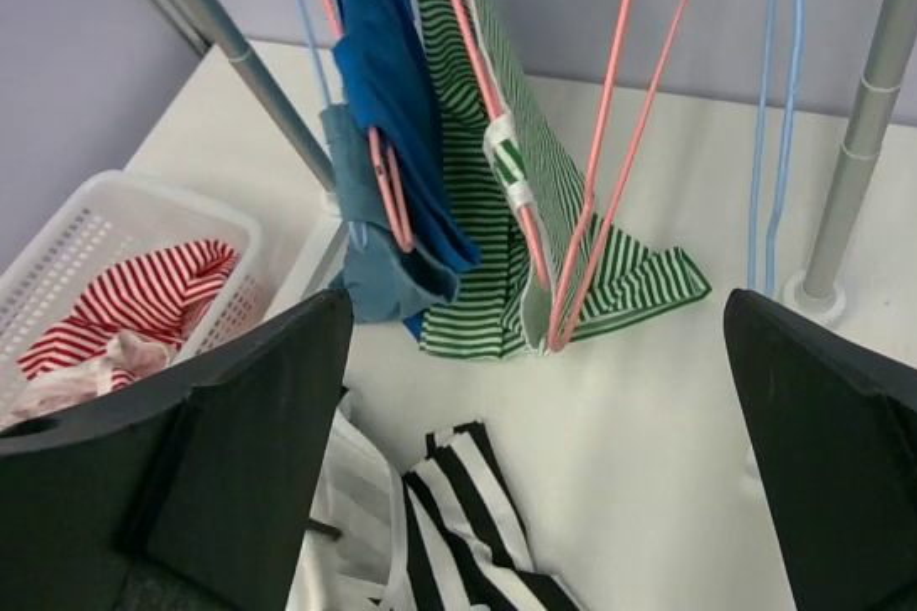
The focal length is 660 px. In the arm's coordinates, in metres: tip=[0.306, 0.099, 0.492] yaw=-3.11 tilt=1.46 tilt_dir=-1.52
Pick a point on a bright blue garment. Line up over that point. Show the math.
Bright blue garment: pixel (378, 52)
Where the gripper would land: (643, 554)
Error right in the image ≈ -0.133 m
Error up in the image ≈ 0.262 m
Image right, in the arm's axes = (cos(yaw), sin(yaw)) = (cos(-3.11), sin(-3.11)) = (-1.000, -0.032)
Image up, in the arm's axes = (-sin(yaw), cos(yaw)) = (0.032, -1.000)
Move = error right * image right + error up * image up = -0.133 * (-1.000, -0.032) + 0.262 * (0.032, -1.000) = (0.141, -0.258) m
New position = tip + move = (0.306, 0.099) + (0.141, -0.258) = (0.447, -0.159) m
Length of the move = sqrt(0.141^2 + (-0.258)^2) = 0.294 m
Lined up already (within 0.02 m)? 0.294 >= 0.02, so no
